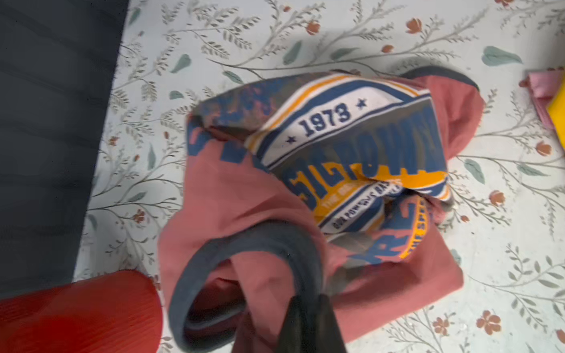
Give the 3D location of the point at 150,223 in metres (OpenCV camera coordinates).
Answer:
(-0.153, 0.050, 0.339)

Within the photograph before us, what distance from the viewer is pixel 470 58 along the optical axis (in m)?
0.229

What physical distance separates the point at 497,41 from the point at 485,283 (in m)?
0.199

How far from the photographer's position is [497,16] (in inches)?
8.79

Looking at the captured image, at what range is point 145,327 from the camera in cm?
29.9

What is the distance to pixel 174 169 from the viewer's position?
1.100 ft

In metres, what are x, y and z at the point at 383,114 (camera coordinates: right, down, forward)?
(0.064, -0.037, 0.163)

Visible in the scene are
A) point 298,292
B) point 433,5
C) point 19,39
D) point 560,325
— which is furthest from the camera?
point 19,39

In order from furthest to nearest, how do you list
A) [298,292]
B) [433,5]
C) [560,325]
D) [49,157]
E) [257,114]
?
1. [49,157]
2. [433,5]
3. [560,325]
4. [257,114]
5. [298,292]

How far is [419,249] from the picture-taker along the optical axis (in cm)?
18.1

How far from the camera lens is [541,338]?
19.5cm

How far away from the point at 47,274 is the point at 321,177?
401mm

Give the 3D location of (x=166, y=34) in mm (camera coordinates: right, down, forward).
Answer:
(-152, -177, 364)

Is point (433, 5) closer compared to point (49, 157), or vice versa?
point (433, 5)

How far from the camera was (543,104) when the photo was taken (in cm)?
19.9

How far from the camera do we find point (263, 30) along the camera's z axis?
1.022ft

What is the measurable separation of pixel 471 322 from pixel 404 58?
0.741ft

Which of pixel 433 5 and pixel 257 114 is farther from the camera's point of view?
pixel 433 5

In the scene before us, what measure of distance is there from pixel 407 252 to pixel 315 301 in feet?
0.374

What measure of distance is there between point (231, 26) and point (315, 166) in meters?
0.248

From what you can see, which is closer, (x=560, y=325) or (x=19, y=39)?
(x=560, y=325)

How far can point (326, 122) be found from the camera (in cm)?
16.3

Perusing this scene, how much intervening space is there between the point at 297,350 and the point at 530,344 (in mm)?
237
